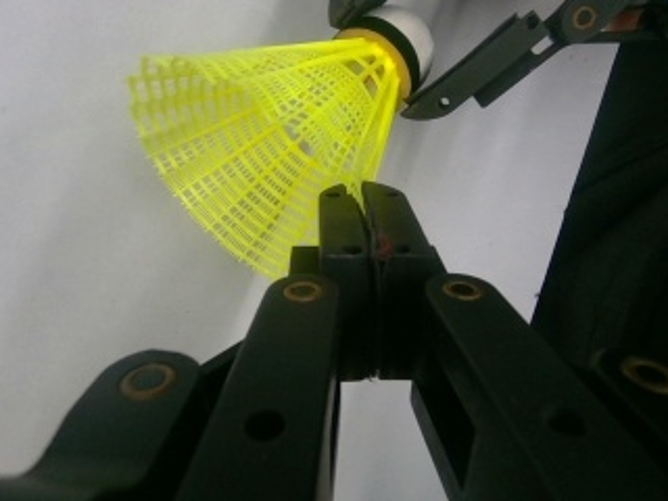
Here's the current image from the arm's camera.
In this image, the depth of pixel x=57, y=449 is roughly 0.050 m.
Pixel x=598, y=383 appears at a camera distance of 0.062 m.
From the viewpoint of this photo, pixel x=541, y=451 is 0.049 m away.
